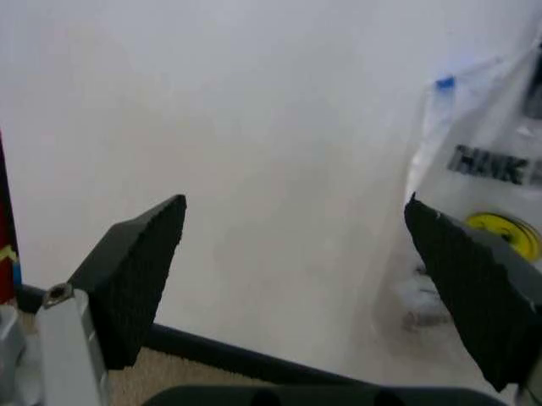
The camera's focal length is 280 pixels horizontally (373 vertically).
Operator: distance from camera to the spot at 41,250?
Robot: 50.8 cm.
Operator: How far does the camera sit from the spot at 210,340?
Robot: 55.3 cm.
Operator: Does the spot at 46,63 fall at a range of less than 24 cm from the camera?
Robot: No.
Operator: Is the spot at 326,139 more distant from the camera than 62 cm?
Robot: No.
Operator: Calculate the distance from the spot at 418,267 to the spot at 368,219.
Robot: 9.2 cm.
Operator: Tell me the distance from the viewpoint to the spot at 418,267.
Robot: 42.4 cm.
